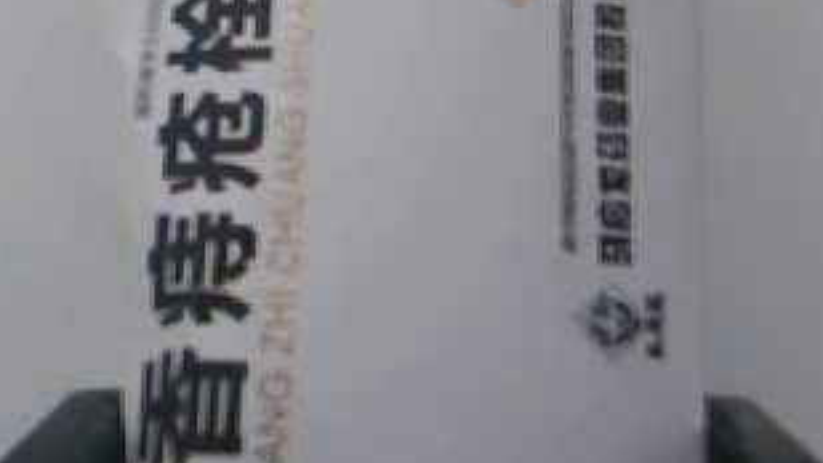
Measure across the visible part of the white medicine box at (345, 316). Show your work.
True size: about 4.8 cm
Opposite edges: (129, 316), (699, 316)
Size in pixels = 699 - 129 = 570 px
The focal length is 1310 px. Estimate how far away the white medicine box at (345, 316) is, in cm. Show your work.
Distance from the camera = focal length * true size / size in pixels = 1310 * 4.8 / 570 = 11.0 cm
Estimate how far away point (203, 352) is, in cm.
10.9
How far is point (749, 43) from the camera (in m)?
0.21
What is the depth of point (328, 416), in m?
0.11
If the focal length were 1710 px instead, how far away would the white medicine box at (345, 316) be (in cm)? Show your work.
Distance from the camera = focal length * true size / size in pixels = 1710 * 4.8 / 570 = 14.4 cm
